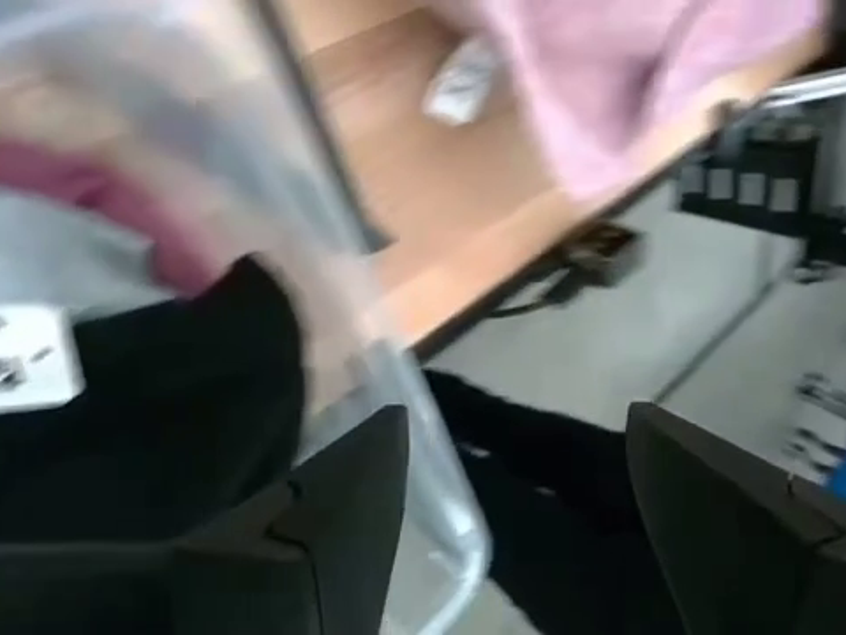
Q: How far does the hand have to reach forward to get level with the pink cloth at [615, 60], in cm? No need to be exact. Write numbers in words.
A: Twenty-four centimetres
Q: How far is the pink cloth at [615, 60] laterally from where the fingertips are, in cm? No need to be exact. Write numbers in words.
A: Seven centimetres to the right
Q: how much up/down does the arm need to go, in the gripper frame, to face the pink cloth at [615, 60] straight on
Measure in cm. No need to be exact. Write numbers in words.
A: Eight centimetres up
